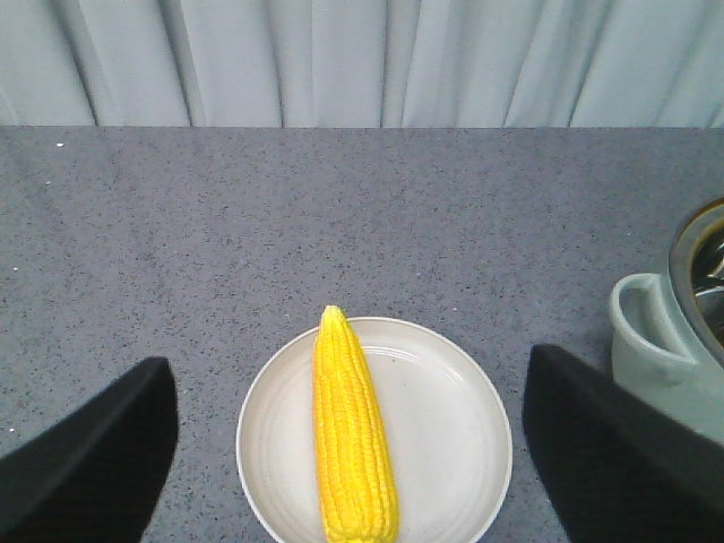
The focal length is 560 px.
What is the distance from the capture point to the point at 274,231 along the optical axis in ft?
1.929

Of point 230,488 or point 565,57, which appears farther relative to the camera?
point 565,57

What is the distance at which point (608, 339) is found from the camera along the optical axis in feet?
1.588

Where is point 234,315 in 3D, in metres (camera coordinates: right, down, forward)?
(-0.101, 0.063, 0.511)

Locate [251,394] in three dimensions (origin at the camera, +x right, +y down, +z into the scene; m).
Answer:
(-0.071, 0.112, 0.426)

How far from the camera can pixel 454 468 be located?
40.2cm

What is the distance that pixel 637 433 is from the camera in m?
0.082

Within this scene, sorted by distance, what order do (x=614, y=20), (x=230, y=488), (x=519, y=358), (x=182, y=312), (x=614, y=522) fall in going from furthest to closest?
(x=614, y=20) > (x=182, y=312) > (x=519, y=358) > (x=230, y=488) > (x=614, y=522)

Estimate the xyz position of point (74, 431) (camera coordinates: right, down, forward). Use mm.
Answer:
(-42, 28, 87)

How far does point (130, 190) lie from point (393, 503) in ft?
1.461

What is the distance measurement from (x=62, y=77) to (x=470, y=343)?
1.827ft

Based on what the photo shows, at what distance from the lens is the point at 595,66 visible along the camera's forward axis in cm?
66.8

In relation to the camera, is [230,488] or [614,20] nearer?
[230,488]

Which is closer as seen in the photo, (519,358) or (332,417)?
(332,417)

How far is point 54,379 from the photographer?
0.462 meters

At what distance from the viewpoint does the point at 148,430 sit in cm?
10.3

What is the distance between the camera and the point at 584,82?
686 millimetres

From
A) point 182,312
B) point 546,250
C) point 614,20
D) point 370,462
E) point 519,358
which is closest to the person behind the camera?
point 370,462

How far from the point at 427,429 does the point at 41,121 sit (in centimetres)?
60.9

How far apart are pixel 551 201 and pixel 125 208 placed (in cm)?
46.2

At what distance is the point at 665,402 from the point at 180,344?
0.370 m

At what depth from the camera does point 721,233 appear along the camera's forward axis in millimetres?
417

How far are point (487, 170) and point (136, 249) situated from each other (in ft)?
1.300
